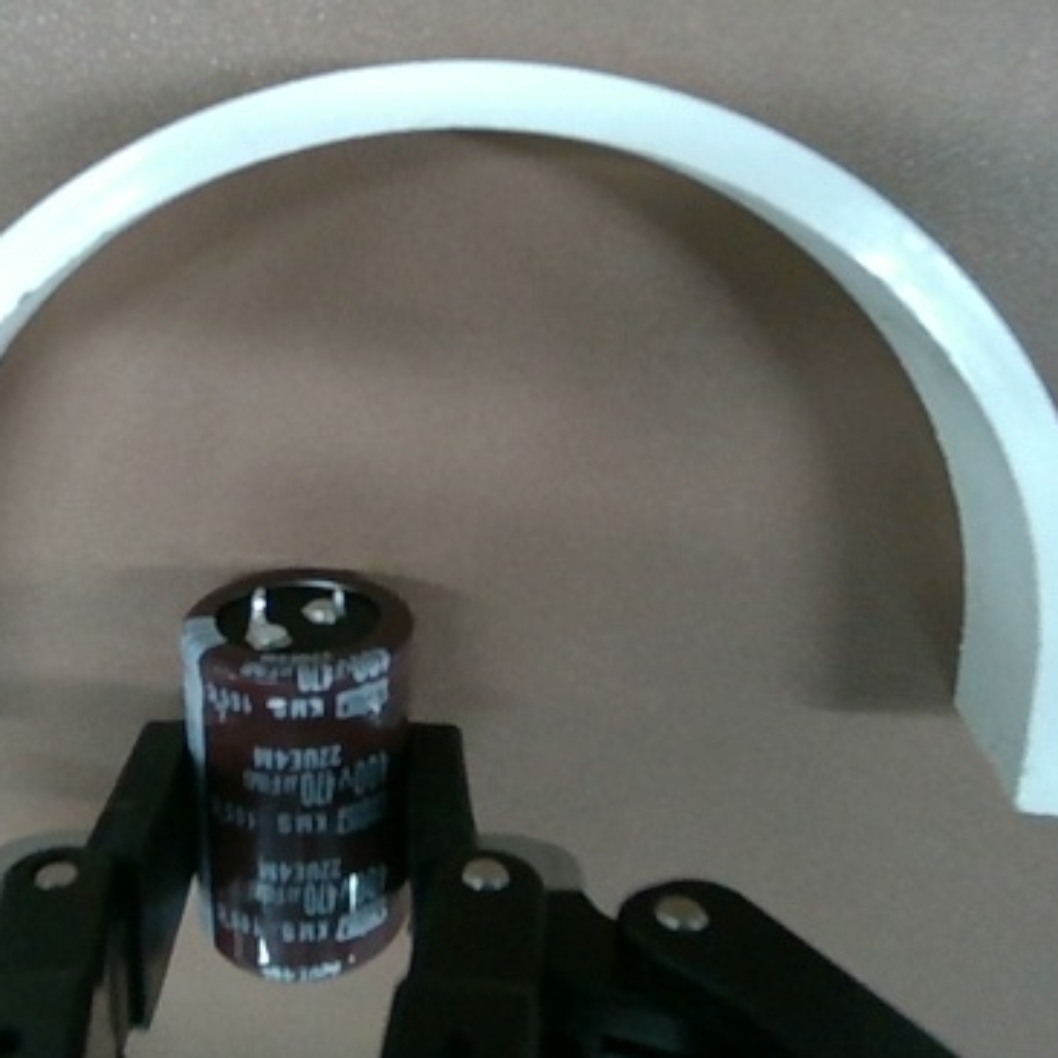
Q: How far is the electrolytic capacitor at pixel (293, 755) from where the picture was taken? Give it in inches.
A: Approximately 5.3 inches
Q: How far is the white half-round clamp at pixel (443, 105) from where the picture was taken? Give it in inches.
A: Approximately 4.7 inches
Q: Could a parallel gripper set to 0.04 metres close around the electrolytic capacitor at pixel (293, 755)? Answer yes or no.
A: Yes
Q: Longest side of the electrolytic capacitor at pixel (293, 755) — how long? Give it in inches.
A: Approximately 2.1 inches
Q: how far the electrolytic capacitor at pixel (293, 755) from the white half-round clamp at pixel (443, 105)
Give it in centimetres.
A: Approximately 7.7 centimetres
